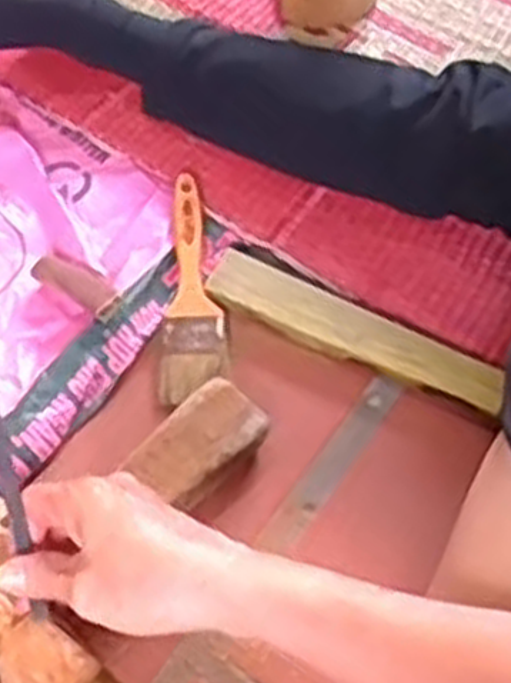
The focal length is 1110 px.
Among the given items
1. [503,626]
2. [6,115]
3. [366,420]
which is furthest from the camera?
[6,115]

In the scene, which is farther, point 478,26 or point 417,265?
point 478,26

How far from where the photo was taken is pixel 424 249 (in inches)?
32.26

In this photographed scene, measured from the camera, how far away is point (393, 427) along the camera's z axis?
2.463 ft

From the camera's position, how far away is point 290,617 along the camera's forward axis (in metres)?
0.52

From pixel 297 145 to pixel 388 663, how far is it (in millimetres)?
431

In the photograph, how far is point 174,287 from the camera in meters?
0.79

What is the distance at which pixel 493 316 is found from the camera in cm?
79.0

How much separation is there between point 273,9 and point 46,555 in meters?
0.53

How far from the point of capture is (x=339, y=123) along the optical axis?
79.5 cm

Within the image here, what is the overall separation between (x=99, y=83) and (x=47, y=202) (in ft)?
0.40

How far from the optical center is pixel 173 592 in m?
0.53

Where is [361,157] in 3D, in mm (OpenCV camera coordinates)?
(77, -134, 803)

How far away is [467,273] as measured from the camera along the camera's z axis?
0.81 meters

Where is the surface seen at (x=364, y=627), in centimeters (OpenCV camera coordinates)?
(4.7, 12.3, 50.3)

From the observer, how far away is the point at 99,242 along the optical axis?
803mm

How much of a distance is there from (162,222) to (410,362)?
20.5cm

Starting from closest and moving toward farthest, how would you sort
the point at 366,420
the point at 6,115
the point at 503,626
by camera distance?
the point at 503,626
the point at 366,420
the point at 6,115

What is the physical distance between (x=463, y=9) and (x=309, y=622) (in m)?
0.62

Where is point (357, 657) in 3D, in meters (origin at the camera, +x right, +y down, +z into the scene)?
(0.044, 0.137, 0.505)

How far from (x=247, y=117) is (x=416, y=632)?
1.466ft

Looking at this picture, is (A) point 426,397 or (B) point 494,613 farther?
(A) point 426,397
